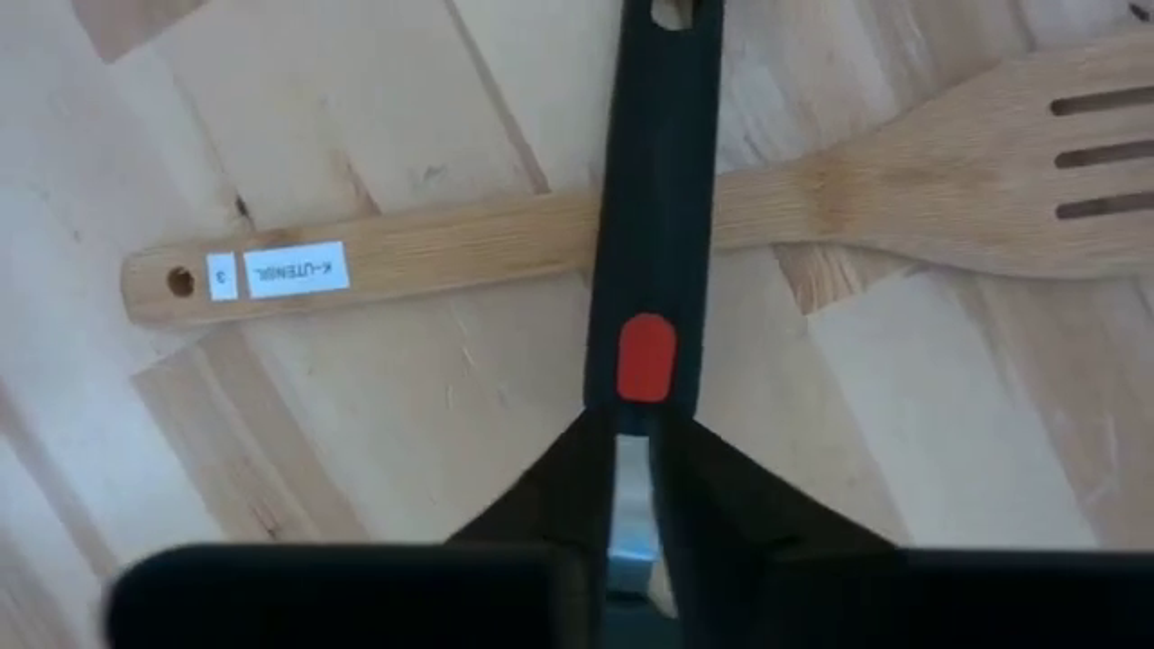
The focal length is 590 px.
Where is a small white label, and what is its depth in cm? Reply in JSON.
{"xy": [302, 269], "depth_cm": 15.5}
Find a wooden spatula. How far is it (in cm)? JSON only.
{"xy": [999, 186], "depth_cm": 14.5}
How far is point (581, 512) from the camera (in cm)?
6.5
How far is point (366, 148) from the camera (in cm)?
15.5
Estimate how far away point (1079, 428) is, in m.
0.154
